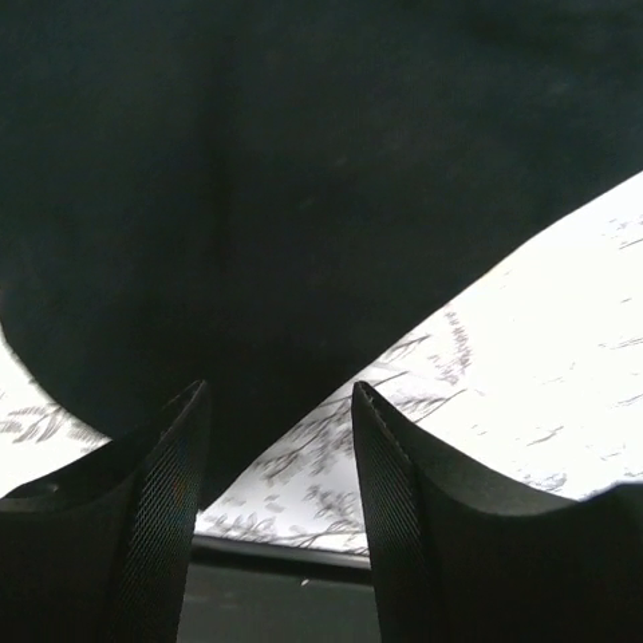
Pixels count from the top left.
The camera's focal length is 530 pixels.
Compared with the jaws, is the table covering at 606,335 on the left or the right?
Right
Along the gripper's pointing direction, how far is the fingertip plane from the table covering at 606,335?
2.2 centimeters
